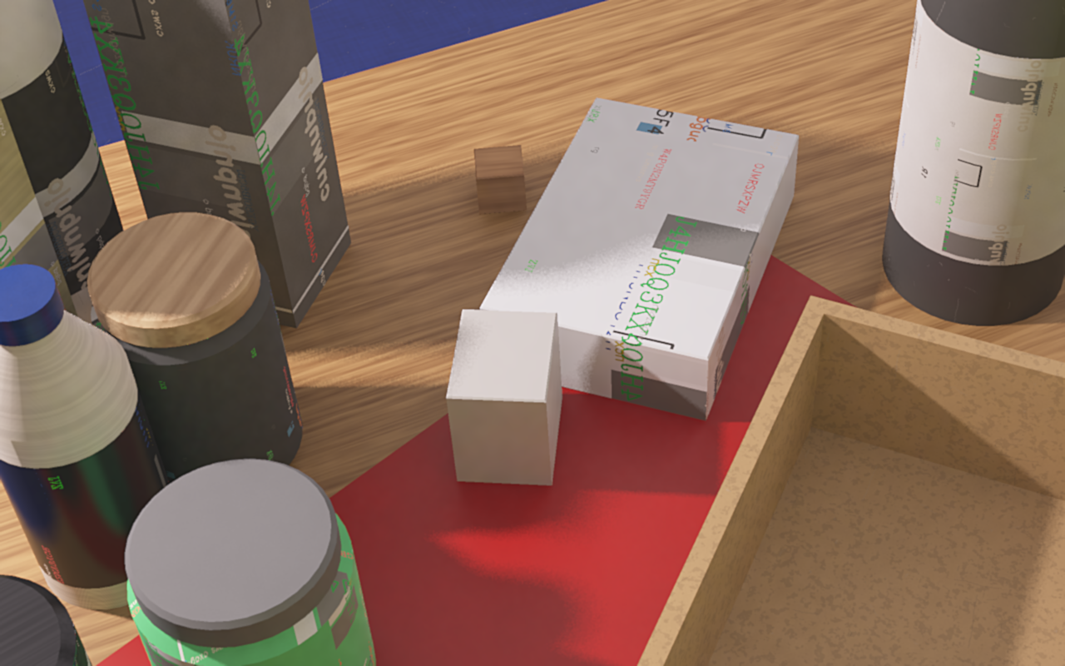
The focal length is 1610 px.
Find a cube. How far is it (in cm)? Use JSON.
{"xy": [500, 179], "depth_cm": 82.5}
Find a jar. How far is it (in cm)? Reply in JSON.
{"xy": [199, 340], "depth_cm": 64.3}
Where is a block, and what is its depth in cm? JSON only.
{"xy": [505, 397], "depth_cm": 67.4}
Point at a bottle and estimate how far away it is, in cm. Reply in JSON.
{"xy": [71, 441], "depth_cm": 60.5}
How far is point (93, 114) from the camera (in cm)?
193.6
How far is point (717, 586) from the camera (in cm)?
61.3
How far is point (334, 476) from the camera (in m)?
0.722
